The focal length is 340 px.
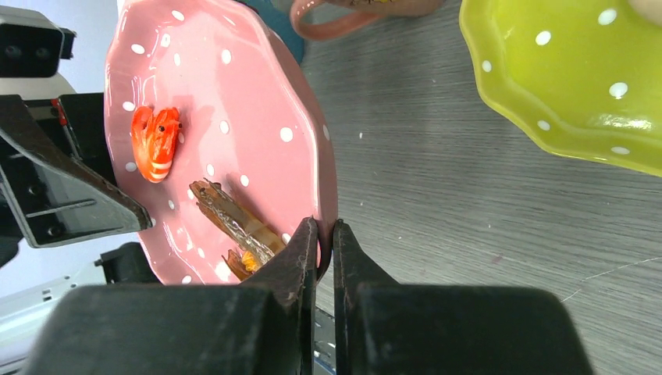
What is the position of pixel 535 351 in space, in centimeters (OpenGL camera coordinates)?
(1.8, -1.5, -3.0)

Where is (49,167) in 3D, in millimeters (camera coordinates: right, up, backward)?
(-178, 13, -210)

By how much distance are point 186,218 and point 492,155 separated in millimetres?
207

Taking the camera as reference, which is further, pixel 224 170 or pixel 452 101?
pixel 452 101

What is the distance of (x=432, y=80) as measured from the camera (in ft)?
0.82

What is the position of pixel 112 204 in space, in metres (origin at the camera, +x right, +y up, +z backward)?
(-0.142, -0.010, -0.215)

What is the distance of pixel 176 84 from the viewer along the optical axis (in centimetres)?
19.4

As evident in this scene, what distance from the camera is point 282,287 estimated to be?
0.249 feet

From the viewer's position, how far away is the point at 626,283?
17.7 centimetres

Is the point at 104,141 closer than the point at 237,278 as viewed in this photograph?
No

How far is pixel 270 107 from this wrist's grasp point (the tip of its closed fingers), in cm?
5.9

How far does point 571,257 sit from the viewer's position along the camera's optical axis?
0.20m

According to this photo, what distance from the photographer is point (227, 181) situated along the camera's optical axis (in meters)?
0.19

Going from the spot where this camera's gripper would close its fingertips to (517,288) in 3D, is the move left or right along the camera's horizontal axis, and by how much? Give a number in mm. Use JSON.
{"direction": "right", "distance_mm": 22}

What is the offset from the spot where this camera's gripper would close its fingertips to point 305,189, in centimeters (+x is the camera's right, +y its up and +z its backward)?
(-0.9, 1.6, -0.1)

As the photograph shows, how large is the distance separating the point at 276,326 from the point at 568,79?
209 mm

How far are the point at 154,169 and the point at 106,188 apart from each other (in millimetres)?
38

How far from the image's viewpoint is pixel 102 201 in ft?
0.71

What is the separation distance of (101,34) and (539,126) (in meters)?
0.83

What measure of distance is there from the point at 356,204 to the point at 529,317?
0.939 ft

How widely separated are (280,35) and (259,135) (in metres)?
0.20

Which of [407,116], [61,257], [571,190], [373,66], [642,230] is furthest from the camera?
[61,257]

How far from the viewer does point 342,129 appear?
0.32 metres

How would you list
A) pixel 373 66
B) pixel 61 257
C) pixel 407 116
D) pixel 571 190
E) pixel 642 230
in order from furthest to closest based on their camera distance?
pixel 61 257 > pixel 373 66 > pixel 407 116 > pixel 571 190 > pixel 642 230

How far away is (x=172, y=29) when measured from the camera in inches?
7.20

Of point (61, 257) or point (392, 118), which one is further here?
point (61, 257)

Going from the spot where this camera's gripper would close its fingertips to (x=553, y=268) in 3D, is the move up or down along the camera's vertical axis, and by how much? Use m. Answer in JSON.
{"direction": "down", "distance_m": 0.031}
